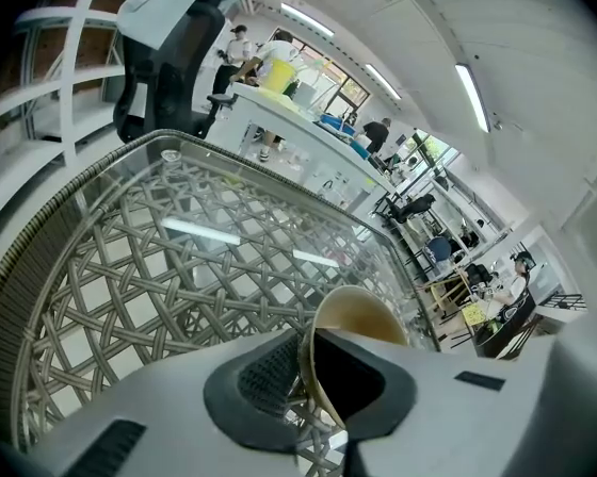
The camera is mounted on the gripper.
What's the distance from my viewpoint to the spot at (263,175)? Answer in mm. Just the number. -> 292
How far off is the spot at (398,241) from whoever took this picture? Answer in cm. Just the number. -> 301.2
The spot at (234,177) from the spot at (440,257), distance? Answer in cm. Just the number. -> 307.6
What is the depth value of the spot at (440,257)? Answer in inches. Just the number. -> 82.1
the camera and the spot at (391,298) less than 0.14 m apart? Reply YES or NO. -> NO.
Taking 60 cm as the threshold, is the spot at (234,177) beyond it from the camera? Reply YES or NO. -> NO.
